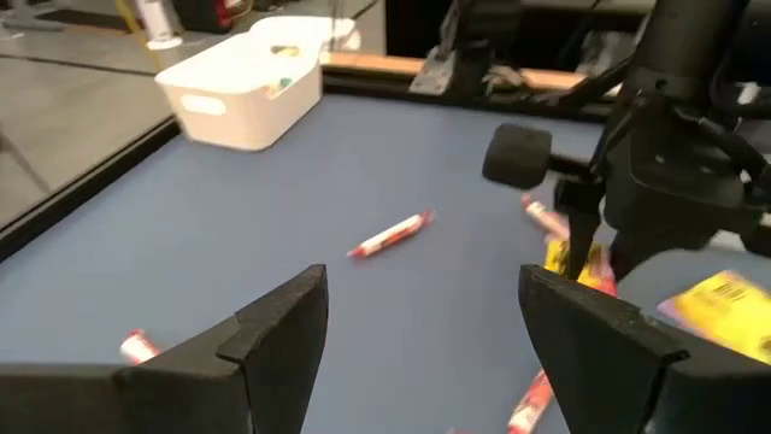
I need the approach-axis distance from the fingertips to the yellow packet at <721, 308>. The yellow packet at <721, 308>: 155 mm.
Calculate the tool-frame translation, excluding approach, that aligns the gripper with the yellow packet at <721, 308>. Move 240 mm to the right and 106 mm down.
